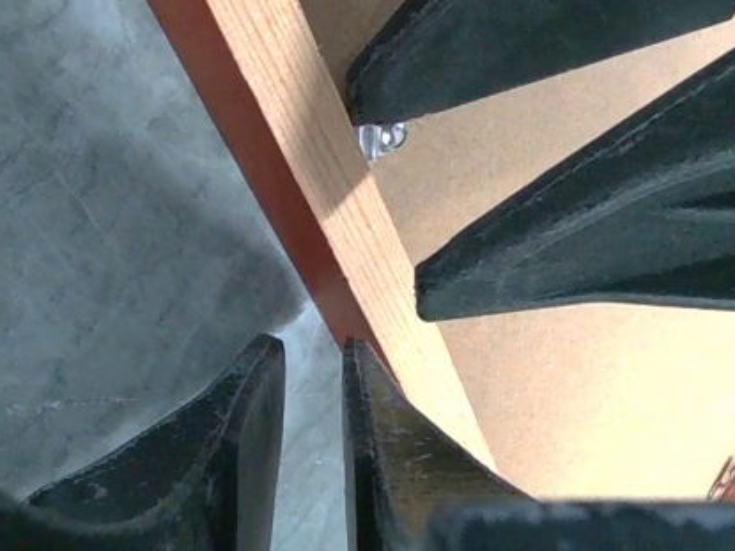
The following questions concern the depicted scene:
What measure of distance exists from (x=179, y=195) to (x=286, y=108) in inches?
1.07

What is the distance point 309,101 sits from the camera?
0.394 feet

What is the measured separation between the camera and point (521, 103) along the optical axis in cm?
18.0

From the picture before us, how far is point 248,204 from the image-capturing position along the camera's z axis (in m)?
0.14

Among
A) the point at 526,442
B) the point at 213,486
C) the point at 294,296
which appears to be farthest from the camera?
the point at 526,442

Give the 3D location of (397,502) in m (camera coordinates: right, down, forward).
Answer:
(0.003, 0.021, 0.070)

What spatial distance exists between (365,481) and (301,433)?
0.09 metres

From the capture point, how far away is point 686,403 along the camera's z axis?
30.4cm

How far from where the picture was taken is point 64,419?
13.0cm

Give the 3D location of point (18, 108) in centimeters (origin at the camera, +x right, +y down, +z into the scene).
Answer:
(-5.1, -2.4, 10.9)

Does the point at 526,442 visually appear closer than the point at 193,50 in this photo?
No

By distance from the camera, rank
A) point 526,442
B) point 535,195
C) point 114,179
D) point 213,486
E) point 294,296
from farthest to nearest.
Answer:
point 526,442, point 294,296, point 114,179, point 535,195, point 213,486

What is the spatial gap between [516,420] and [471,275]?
4.77 inches

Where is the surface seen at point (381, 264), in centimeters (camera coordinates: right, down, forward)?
(0.3, -0.2, 14.3)

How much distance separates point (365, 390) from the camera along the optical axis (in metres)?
0.11

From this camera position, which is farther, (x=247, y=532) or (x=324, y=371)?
(x=324, y=371)

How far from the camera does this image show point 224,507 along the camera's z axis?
3.14 inches

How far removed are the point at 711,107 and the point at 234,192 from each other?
0.269 feet

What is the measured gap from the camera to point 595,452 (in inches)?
10.25

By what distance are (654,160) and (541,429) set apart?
0.15 m

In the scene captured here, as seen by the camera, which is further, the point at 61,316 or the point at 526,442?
the point at 526,442

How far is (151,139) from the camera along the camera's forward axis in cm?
12.4

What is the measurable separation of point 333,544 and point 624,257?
0.12m
